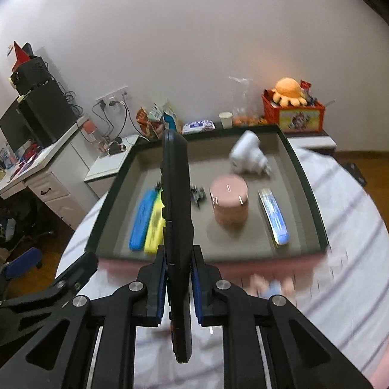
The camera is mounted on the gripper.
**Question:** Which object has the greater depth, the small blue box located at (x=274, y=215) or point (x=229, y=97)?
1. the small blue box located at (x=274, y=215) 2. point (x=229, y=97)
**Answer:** 2

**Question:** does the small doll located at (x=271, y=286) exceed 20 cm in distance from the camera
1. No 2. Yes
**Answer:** 1

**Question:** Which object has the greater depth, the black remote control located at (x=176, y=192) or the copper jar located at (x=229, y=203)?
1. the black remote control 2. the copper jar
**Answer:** 2

